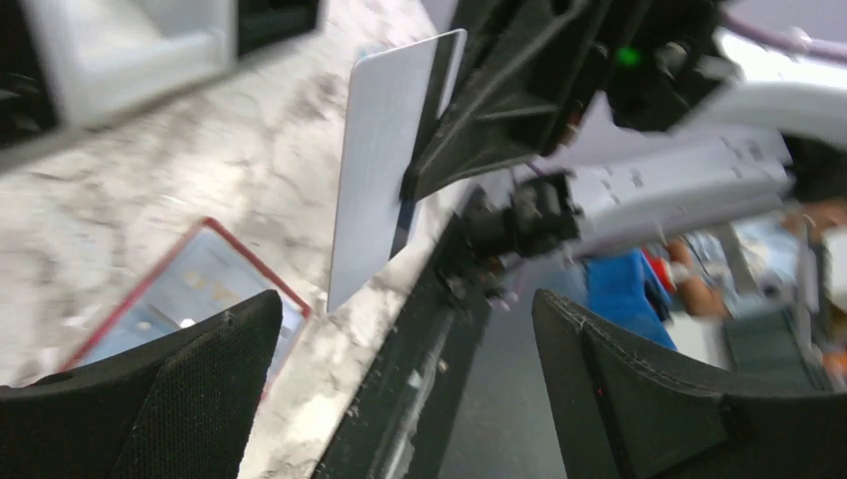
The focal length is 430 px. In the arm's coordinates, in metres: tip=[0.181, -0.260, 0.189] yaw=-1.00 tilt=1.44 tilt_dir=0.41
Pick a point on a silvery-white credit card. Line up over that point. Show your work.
Silvery-white credit card: at (401, 77)
Going straight down, the gripper lands at: (170, 367)
Gap right in the image ≈ -0.050 m (as if seen from straight overhead; perspective puts the point's pixel right of the landing spot)
Gap up in the image ≈ 0.035 m
Image right, in the arm's axes = (cos(yaw), sin(yaw)) = (cos(-1.00), sin(-1.00)) = (0.540, -0.841)
Image up, in the arm's axes = (-sin(yaw), cos(yaw)) = (0.841, 0.540)
Move = gap right · image right + gap up · image up = -0.050 · (0.540, -0.841) + 0.035 · (0.841, 0.540) = (0.002, 0.061) m
Goal = tip + move = (0.181, -0.260) + (0.002, 0.061) = (0.183, -0.199) m
Length of the move = √(0.002² + 0.061²) = 0.061 m
Lined up to begin with (within 0.02 m)? 0.061 ≥ 0.02, so no
